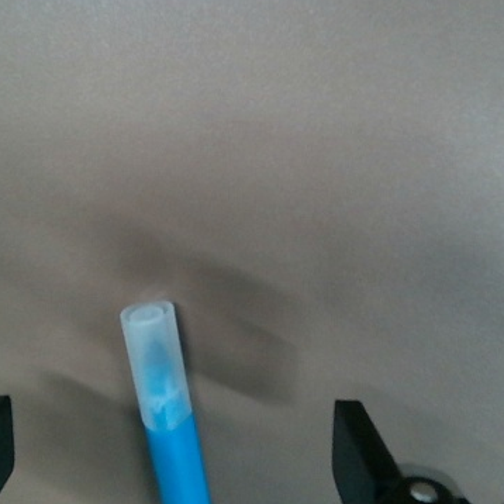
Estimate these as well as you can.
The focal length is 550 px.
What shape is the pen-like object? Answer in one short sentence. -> It is a long, thin cylinder.
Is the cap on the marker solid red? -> No, the cap is see-through.
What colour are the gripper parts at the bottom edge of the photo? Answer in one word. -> Black
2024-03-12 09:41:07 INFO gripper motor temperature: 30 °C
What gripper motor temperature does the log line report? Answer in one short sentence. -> The log line reports a gripper motor temperature of 30 °C.
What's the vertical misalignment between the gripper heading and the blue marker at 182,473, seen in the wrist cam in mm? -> Down by 21 mm.
